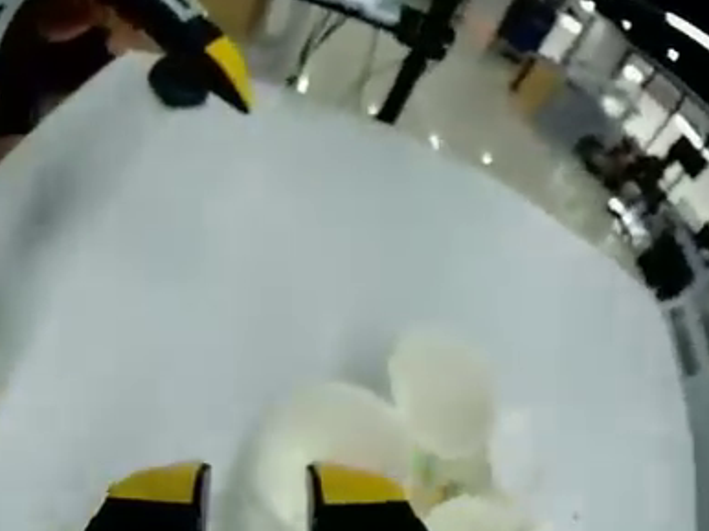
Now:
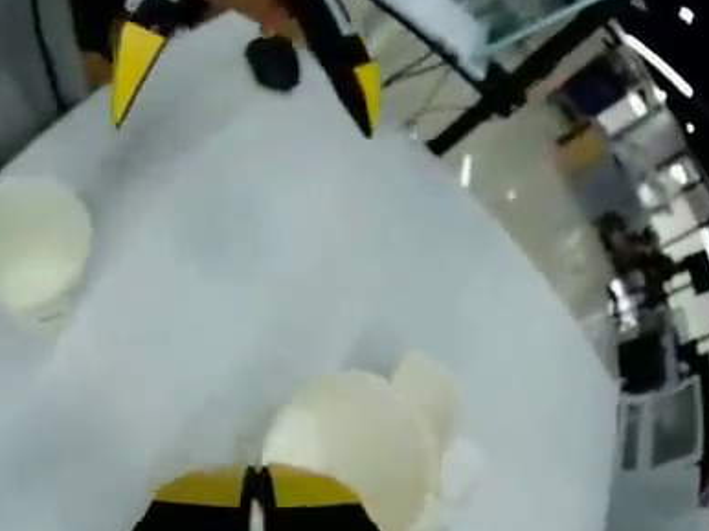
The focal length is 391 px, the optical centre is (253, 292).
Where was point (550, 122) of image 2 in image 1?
[498, 72]
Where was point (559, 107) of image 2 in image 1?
[502, 55]
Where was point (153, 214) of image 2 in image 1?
[72, 268]
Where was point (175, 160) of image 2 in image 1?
[88, 207]
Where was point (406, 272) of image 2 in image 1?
[384, 249]
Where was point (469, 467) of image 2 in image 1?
[523, 448]
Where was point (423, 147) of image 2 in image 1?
[370, 120]
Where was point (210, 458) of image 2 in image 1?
hidden
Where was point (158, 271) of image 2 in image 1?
[88, 326]
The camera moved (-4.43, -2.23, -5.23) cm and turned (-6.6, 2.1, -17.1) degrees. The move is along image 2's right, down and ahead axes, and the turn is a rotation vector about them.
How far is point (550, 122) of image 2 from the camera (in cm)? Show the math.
Match in image 1: (498, 72)
Lens distortion: too large to triangulate
Depth ≈ 395.9 cm
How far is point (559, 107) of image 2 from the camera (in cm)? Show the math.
Match in image 1: (502, 55)
Lens distortion: too large to triangulate
Depth ≈ 360.1 cm
